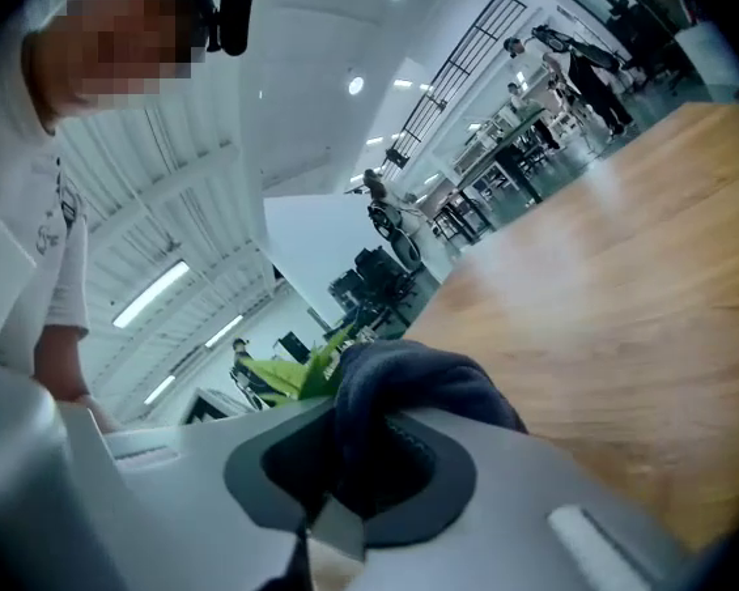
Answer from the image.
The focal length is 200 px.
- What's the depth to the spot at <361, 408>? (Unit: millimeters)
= 91
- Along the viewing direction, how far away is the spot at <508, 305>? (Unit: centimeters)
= 32.3
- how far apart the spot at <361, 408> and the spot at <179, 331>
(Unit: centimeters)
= 519.2
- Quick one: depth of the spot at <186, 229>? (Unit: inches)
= 72.1
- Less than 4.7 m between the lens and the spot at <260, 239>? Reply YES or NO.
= YES
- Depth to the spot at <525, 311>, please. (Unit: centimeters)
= 27.4
